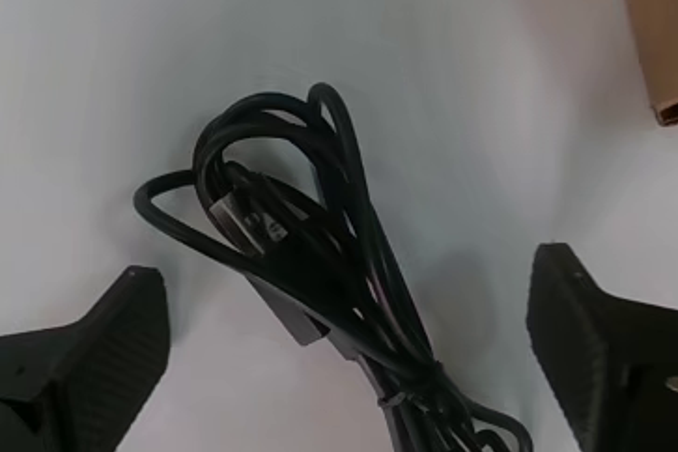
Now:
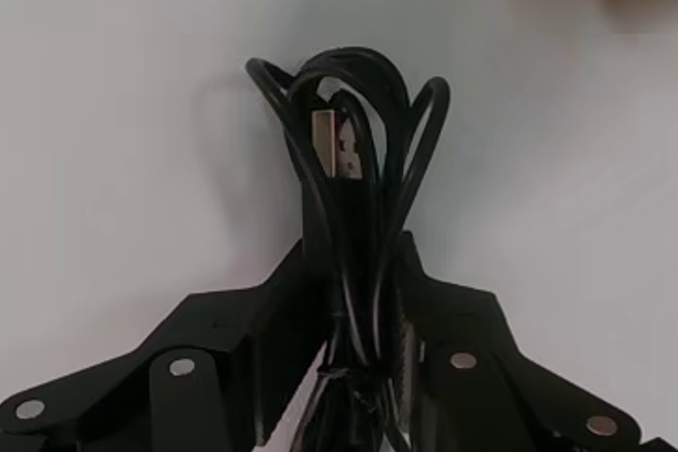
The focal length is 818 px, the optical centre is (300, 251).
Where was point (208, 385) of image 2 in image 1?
on the gripper
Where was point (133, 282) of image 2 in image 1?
out of view
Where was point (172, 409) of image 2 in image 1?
on the gripper
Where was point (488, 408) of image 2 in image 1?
on the gripper
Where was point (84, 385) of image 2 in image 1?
on the gripper
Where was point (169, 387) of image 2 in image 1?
on the gripper
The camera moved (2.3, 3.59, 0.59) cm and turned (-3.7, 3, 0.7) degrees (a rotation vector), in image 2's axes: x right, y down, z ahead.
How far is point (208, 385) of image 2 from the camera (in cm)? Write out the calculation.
In image 1: it moves with the camera, so can't triangulate
Depth ≈ 10.5 cm
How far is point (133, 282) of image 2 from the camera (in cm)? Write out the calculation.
In image 1: out of view, so can't triangulate
Depth ≈ 18.0 cm
